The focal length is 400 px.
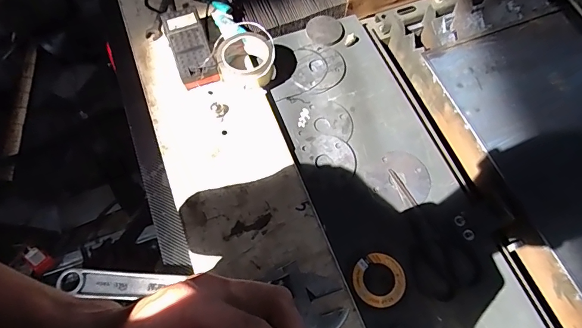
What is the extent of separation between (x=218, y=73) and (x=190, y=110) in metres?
0.08

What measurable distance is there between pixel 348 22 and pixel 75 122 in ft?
4.12

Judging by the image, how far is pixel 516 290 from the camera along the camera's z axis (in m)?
0.61

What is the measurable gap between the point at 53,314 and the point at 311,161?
1.628ft

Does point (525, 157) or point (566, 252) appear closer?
point (566, 252)

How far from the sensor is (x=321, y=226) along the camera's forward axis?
0.64 metres

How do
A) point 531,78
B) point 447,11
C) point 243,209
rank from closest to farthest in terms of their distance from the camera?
point 243,209, point 531,78, point 447,11

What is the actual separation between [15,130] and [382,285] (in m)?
1.54

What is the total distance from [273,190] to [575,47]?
634 millimetres

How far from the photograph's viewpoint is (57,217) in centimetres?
142.5

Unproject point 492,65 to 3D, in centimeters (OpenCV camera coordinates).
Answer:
(38.0, -18.5, 74.9)

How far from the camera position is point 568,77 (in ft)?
2.39

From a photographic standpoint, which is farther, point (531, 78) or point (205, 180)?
point (531, 78)

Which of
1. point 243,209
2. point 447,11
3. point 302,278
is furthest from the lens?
point 447,11

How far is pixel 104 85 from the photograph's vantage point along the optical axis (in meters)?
1.64

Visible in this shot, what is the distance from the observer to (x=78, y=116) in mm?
1595

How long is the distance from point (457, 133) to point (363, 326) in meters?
0.41

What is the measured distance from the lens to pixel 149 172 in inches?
28.43

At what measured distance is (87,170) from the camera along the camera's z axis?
148.9 centimetres

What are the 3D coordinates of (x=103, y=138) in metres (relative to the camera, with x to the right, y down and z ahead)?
(-0.718, -0.097, 1.525)

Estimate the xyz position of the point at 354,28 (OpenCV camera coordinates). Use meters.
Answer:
(0.130, -0.278, 0.817)

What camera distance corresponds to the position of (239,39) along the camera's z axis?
73.9 centimetres

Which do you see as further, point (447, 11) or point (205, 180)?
point (447, 11)
